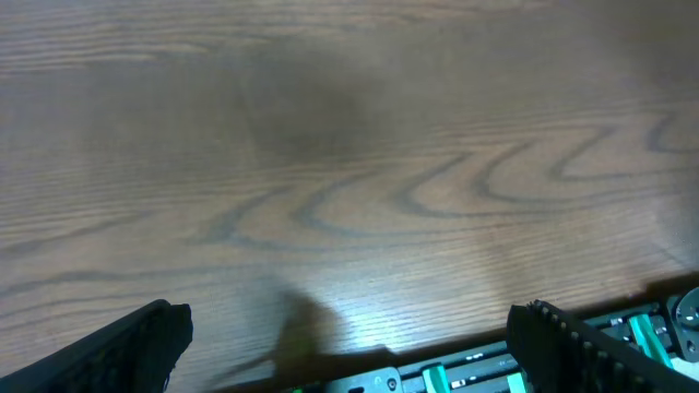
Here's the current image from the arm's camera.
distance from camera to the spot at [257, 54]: 41.9 cm
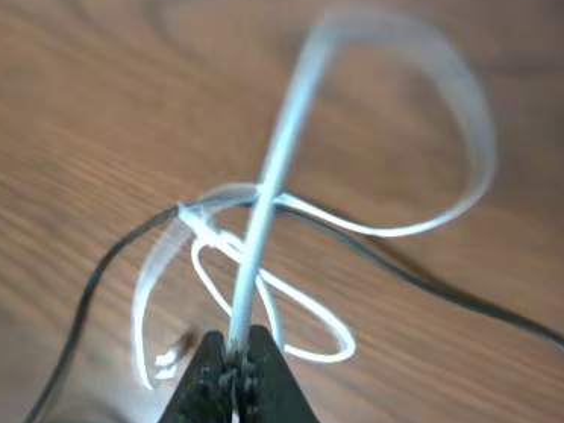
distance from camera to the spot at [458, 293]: 29.6 cm
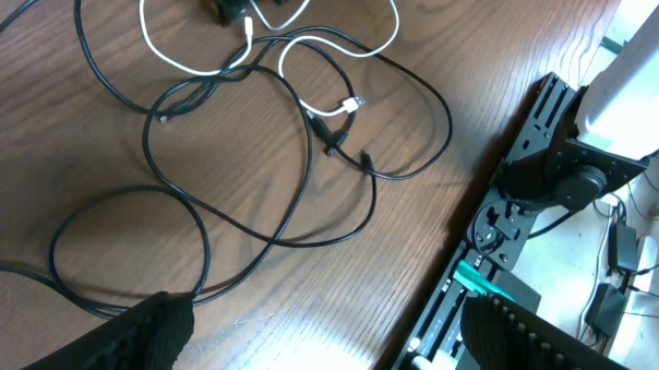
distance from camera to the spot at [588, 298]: 149.9 cm
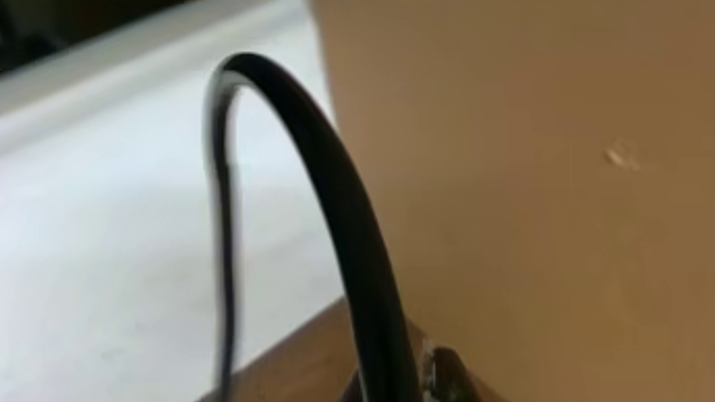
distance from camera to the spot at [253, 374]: 73.7 cm
